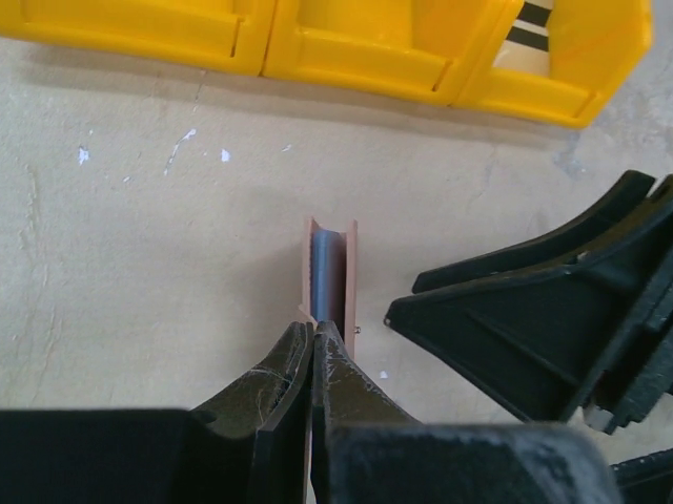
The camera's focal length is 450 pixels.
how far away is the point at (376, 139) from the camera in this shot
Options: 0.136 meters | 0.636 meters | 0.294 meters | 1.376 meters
0.294 meters
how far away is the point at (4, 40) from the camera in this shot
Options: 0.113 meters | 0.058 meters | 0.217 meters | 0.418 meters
0.217 meters
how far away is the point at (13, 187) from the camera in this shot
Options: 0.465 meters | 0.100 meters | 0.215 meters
0.215 meters
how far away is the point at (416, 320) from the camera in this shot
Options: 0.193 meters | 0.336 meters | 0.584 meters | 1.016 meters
0.193 meters
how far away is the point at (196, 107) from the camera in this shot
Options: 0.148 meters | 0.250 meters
0.250 meters
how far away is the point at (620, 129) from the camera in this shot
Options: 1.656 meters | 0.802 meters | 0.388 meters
0.388 meters
